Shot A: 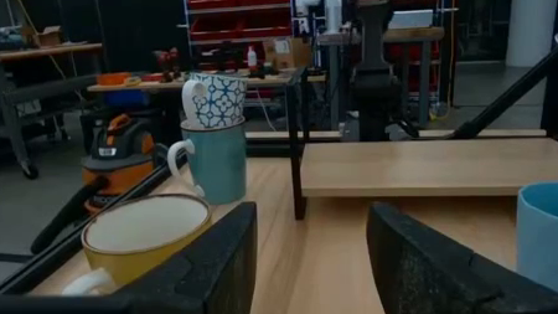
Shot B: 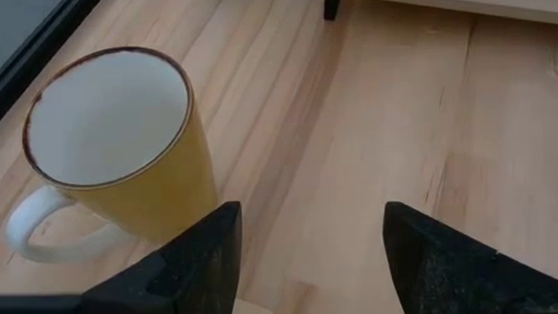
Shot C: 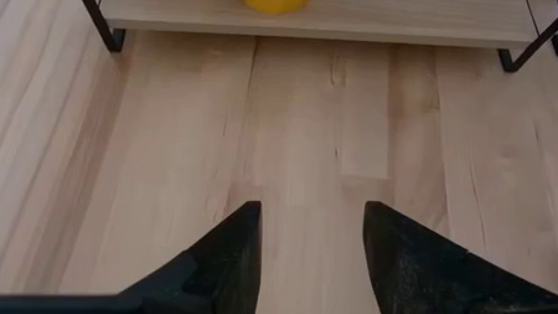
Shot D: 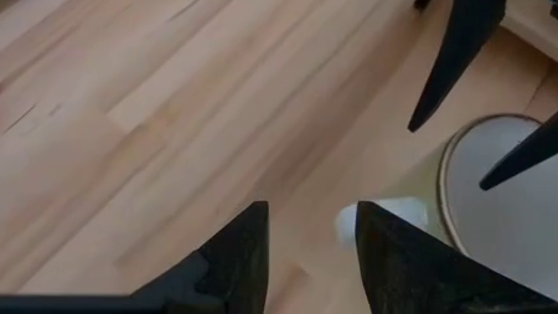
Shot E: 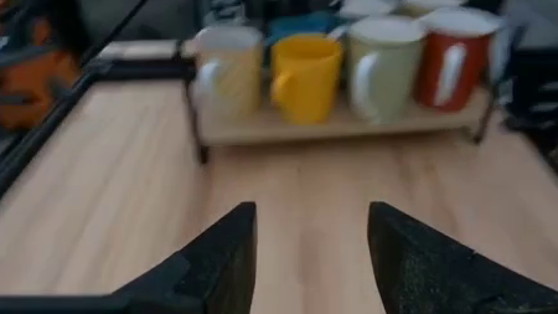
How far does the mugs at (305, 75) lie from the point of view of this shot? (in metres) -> 0.50
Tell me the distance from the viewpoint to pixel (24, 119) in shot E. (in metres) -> 2.53
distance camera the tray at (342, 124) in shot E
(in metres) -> 0.56
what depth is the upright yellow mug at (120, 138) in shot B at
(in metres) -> 0.21
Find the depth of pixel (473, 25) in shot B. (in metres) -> 0.40
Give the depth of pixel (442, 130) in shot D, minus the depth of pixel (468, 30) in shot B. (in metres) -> -0.06
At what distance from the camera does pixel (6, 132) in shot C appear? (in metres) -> 0.35
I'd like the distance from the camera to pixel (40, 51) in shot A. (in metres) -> 3.81
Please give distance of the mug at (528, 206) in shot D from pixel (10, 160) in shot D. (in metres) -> 0.31
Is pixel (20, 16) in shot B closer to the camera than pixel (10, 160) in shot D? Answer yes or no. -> No.
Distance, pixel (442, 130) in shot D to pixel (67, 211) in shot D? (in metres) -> 0.29
